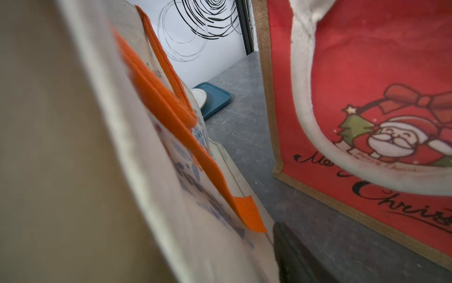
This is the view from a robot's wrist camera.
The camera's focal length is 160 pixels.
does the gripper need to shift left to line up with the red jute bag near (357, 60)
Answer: no
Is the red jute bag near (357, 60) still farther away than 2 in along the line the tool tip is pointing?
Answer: yes
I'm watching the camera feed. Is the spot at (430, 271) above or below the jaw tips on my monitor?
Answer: below
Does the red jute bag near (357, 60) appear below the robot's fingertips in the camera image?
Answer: no
